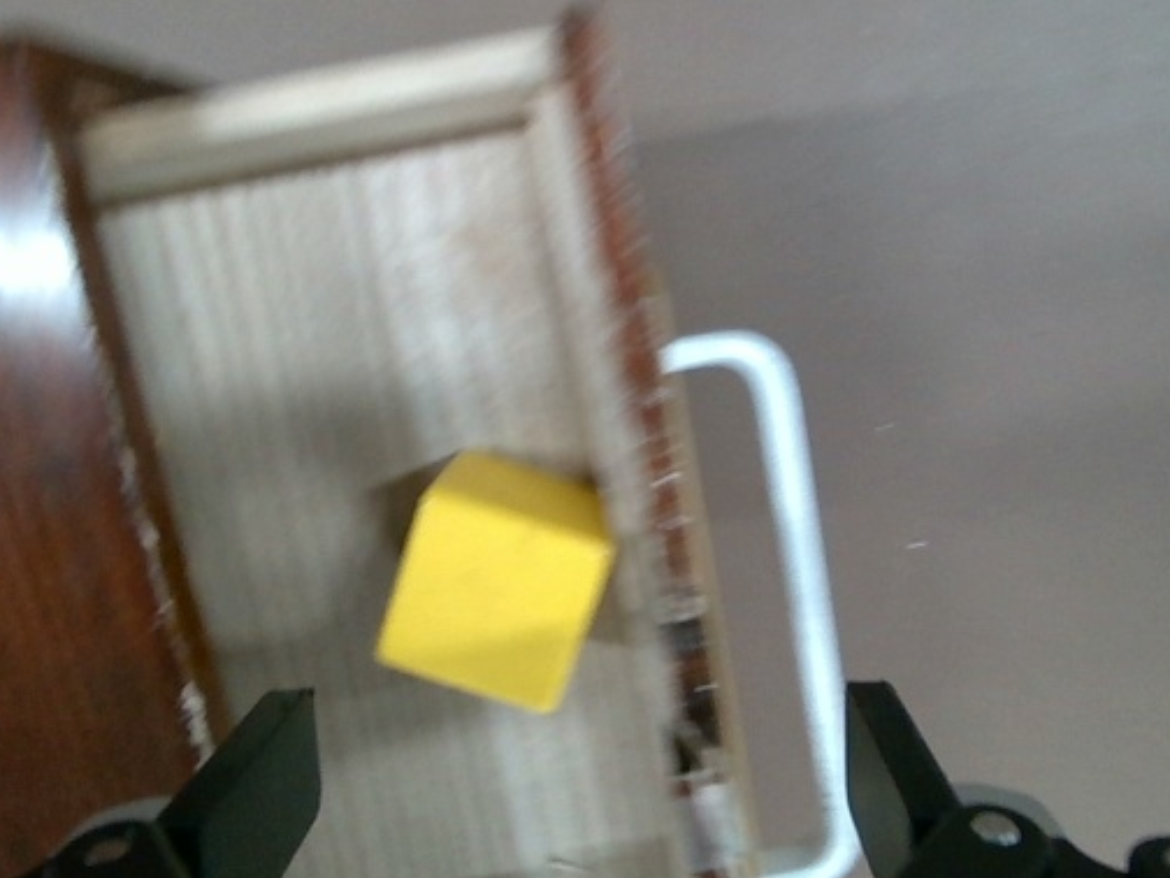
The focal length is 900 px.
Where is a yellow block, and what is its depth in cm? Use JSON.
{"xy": [504, 570], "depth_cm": 22.7}
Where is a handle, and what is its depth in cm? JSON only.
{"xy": [813, 865], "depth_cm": 26.3}
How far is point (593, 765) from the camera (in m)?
0.288
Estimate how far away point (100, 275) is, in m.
0.189
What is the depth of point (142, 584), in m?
0.190
